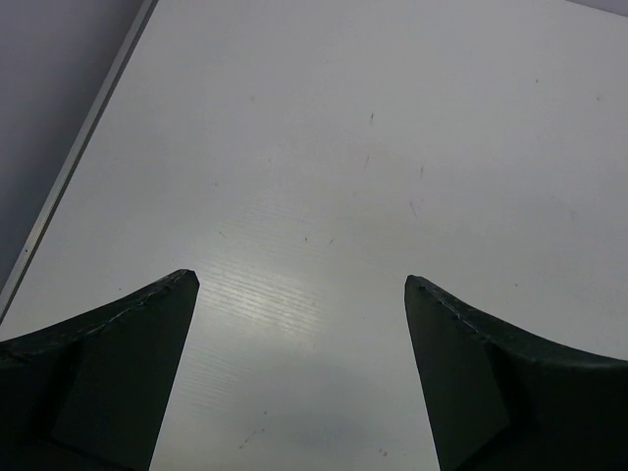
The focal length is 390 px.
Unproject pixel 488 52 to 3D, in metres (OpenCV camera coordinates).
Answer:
(0.226, -0.242, 0.495)

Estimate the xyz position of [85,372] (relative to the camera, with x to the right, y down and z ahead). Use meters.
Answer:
(-0.048, 0.028, 0.080)

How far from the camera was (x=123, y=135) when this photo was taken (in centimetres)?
42.9

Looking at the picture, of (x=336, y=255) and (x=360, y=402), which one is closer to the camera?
(x=360, y=402)

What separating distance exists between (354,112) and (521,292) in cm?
27.6

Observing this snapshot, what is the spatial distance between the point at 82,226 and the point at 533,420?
43.9 centimetres

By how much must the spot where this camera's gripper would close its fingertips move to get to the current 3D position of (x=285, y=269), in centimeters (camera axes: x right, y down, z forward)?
(-2.4, 1.5, 25.3)

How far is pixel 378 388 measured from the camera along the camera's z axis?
14.87 inches

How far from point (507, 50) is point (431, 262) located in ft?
1.020

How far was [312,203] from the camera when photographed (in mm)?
423

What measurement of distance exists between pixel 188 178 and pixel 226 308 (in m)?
0.149

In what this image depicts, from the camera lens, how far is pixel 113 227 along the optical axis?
401mm

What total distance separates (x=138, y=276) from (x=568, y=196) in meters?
0.488

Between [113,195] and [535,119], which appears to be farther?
[535,119]

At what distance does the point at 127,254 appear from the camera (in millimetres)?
395

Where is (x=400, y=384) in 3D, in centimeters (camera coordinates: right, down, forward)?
(8.6, 14.4, 38.0)

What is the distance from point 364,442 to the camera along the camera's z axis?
1.195 feet

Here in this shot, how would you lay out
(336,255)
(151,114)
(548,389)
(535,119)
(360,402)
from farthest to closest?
(535,119), (151,114), (336,255), (360,402), (548,389)

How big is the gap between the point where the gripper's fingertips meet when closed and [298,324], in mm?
249

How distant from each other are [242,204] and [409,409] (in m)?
0.269

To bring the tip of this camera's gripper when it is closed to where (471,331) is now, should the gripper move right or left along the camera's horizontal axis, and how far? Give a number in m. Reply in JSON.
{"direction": "right", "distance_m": 0.042}

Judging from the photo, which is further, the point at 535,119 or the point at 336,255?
the point at 535,119

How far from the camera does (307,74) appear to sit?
467mm

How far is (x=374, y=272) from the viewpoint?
40.8 cm

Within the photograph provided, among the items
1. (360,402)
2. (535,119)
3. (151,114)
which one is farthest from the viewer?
(535,119)

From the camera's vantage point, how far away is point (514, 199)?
44.2cm

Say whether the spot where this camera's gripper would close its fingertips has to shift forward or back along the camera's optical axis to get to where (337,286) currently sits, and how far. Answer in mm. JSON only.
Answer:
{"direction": "forward", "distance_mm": 252}
